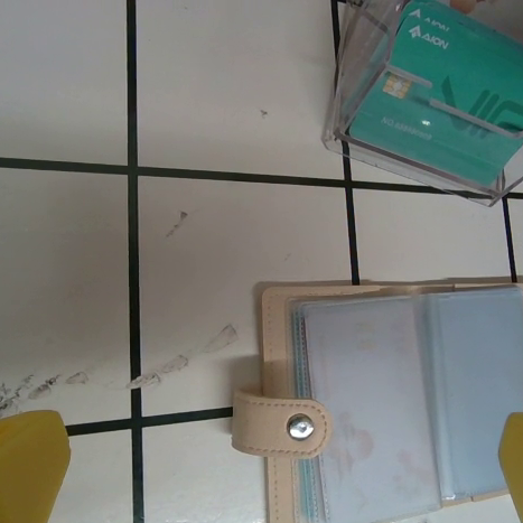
Q: What should the robot do to move the tan strap near <261, 419> to where the card holder near <381, 433> is? Give the distances along the camera's left/right, up/down and forward/back.
A: 2.0 inches to the right, 0.7 inches down and 1.3 inches forward
Q: Is the tan strap near <261, 419> wider than a width of 0.38 inches? Answer yes or no.
A: yes
